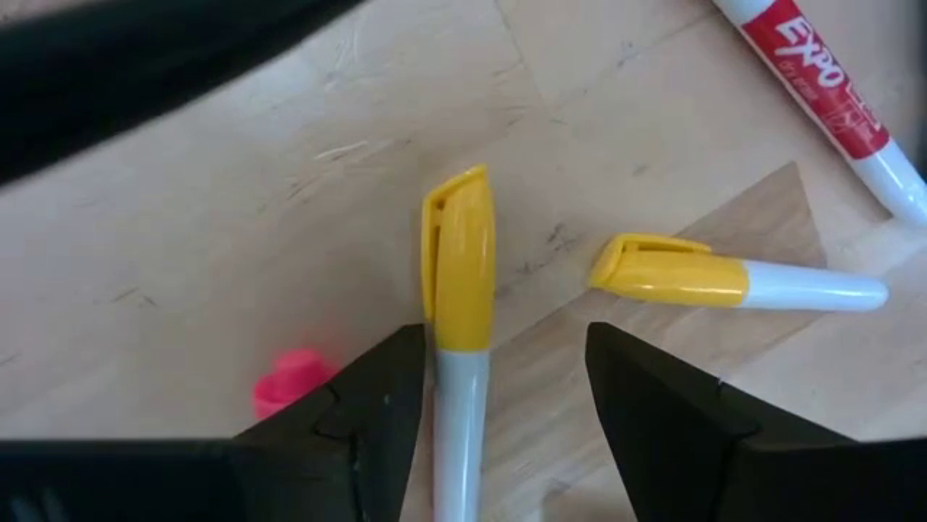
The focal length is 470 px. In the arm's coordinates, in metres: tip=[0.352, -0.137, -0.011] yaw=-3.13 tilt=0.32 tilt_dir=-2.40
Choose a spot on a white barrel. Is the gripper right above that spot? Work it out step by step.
White barrel: pixel (461, 364)
Spot straight below the gripper: (507, 344)
Error right in the image ~ -0.013 m
Error up in the image ~ 0.000 m
Image right, in the arm's axes = (cos(yaw), sin(yaw)) = (cos(-3.13), sin(-3.13)) = (-1.000, -0.012)
Image up, in the arm's axes = (-sin(yaw), cos(yaw)) = (0.012, -1.000)
Move = error right * image right + error up * image up = -0.013 * (-1.000, -0.012) + 0.000 * (0.012, -1.000) = (0.013, 0.000) m
Target = tip + move = (0.352, -0.137) + (0.013, 0.000) = (0.365, -0.137) m
Distance to move = sqrt(0.013**2 + 0.000**2) = 0.013 m
Lined up (within 0.02 m)? 0.013 < 0.02, so yes
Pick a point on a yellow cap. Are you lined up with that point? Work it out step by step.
Yellow cap: pixel (661, 268)
Spot straight below the gripper: (507, 344)
Error right in the image ~ 0.033 m
Error up in the image ~ 0.019 m
Image right, in the arm's axes = (cos(yaw), sin(yaw)) = (cos(-3.13), sin(-3.13)) = (-1.000, -0.012)
Image up, in the arm's axes = (-sin(yaw), cos(yaw)) = (0.012, -1.000)
Move = error right * image right + error up * image up = 0.033 * (-1.000, -0.012) + 0.019 * (0.012, -1.000) = (-0.033, -0.019) m
Target = tip + move = (0.352, -0.137) + (-0.033, -0.019) = (0.319, -0.156) m
Distance to move = sqrt((-0.033)**2 + (-0.019)**2) = 0.038 m
Lined up (within 0.02 m)? 0.038 >= 0.02, so no
